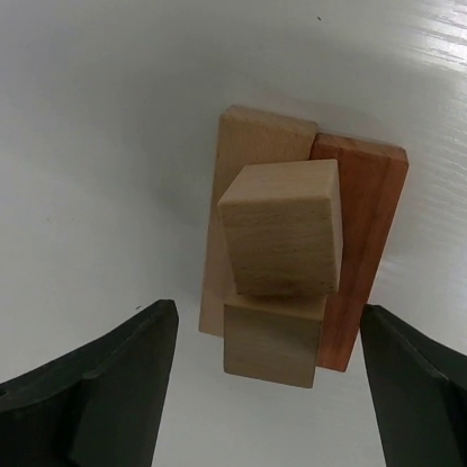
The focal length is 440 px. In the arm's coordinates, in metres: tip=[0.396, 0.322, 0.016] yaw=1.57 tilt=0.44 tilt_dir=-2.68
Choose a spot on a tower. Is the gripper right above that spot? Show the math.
Tower: pixel (294, 256)
Going straight down, the gripper lands at: (265, 312)
Offset right in the image ~ 0.012 m
Offset up in the image ~ 0.032 m
Image right, in the arm's axes = (cos(yaw), sin(yaw)) = (cos(1.57), sin(1.57)) = (0.001, 1.000)
Image up, in the arm's axes = (-sin(yaw), cos(yaw)) = (-1.000, 0.001)
Move = offset right * image right + offset up * image up = 0.012 * (0.001, 1.000) + 0.032 * (-1.000, 0.001) = (-0.032, 0.012) m
New position = tip + move = (0.396, 0.322) + (-0.032, 0.012) = (0.364, 0.334) m
Distance to move = sqrt((-0.032)**2 + 0.012**2) = 0.034 m
Lined up (within 0.02 m)? 0.034 >= 0.02, so no
